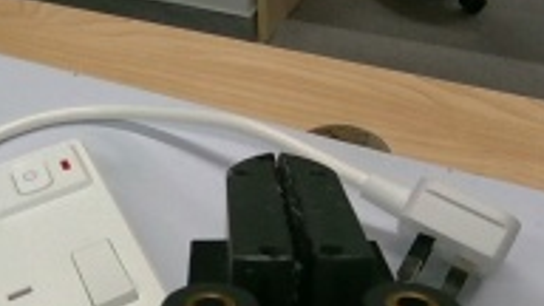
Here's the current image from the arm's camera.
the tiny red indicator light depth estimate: 9.3 inches
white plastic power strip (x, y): (7, 296)
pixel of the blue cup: Blue cup not visible
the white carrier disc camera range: White carrier disc not visible
